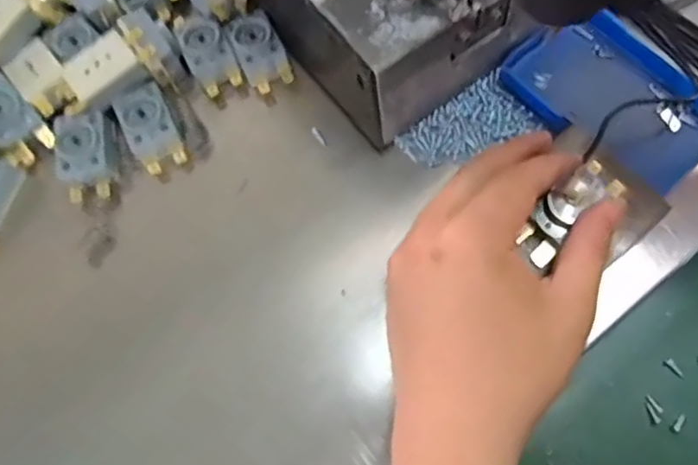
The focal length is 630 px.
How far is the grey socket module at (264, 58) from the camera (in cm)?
36.9
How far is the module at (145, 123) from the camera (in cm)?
35.2
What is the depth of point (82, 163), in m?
0.338
